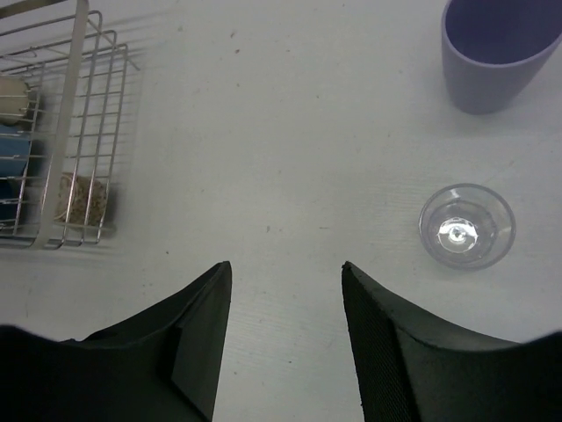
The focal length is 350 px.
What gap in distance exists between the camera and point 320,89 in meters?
0.38

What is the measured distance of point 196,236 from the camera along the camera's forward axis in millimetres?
414

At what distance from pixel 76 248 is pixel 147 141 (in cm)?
18.3

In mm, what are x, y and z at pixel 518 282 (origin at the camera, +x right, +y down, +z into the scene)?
(197, 57, 292)

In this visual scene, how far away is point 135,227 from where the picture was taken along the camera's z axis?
45.0cm

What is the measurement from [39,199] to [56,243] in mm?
88

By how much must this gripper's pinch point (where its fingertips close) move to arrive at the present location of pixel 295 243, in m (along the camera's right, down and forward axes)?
(0.009, 0.010, 0.219)

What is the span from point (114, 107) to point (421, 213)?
17.39 inches

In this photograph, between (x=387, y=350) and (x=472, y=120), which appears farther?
(x=472, y=120)

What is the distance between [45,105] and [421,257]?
1.985ft

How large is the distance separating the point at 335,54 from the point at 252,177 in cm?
16.6

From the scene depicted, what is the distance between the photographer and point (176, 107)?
0.45 metres

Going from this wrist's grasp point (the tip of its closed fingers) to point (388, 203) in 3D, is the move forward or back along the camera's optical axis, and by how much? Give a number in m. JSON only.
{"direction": "forward", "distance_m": 0.191}

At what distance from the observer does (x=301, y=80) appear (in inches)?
15.47

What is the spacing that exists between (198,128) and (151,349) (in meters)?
0.41

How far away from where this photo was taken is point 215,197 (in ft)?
1.35

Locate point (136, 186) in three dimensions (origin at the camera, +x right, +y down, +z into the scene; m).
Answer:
(-0.202, -0.040, 0.459)

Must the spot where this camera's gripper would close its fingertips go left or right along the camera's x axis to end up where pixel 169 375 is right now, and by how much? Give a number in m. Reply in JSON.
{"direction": "left", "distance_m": 0.023}

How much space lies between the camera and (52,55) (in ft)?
1.85

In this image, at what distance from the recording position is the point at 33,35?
0.59 meters

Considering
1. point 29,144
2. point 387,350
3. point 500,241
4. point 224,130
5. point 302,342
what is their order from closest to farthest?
point 387,350 → point 500,241 → point 302,342 → point 224,130 → point 29,144

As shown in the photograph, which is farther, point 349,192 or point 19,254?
point 19,254

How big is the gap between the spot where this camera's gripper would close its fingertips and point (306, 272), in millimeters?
215

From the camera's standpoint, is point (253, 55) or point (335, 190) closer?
point (335, 190)

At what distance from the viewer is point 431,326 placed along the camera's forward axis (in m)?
0.07

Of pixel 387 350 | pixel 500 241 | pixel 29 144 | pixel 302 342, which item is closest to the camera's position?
pixel 387 350

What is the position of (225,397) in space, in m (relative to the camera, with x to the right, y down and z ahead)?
(-0.068, 0.196, 0.372)
